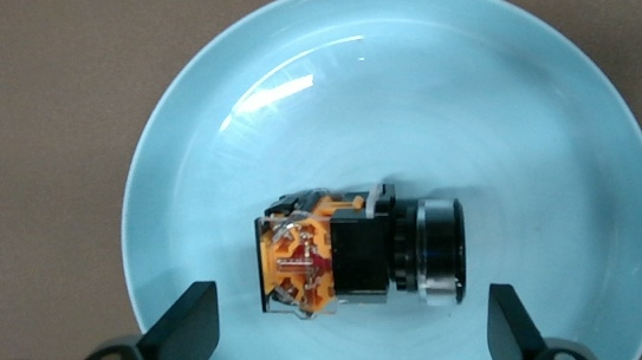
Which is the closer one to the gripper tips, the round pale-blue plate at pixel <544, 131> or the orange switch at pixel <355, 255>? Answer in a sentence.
It would be the orange switch.

